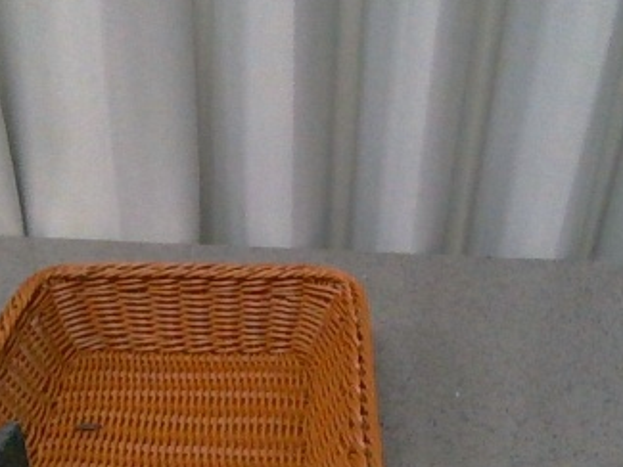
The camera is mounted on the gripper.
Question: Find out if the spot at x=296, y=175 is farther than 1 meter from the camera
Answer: No

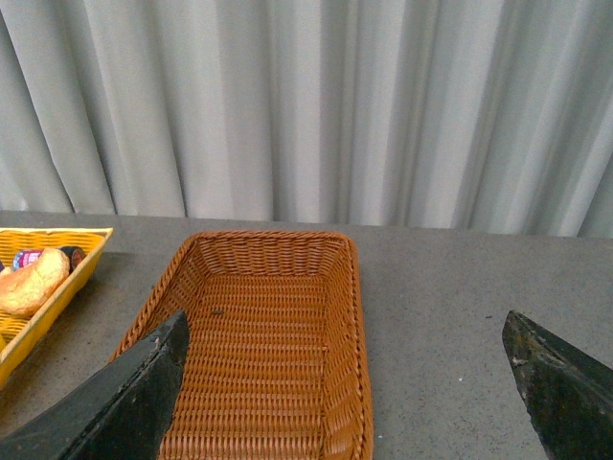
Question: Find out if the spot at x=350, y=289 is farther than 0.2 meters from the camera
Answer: Yes

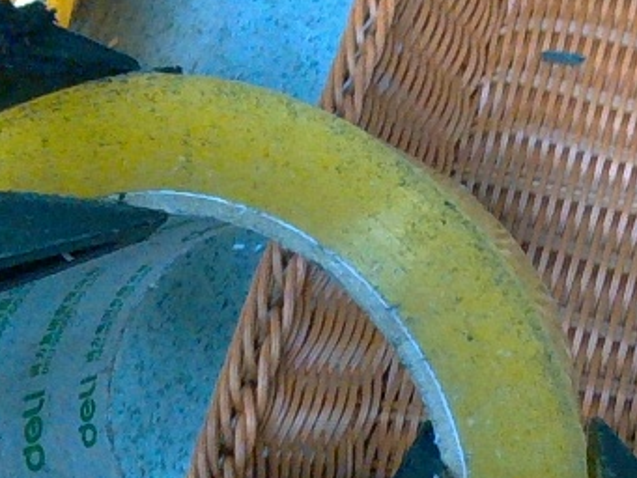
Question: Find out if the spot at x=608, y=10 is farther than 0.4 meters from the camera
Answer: No

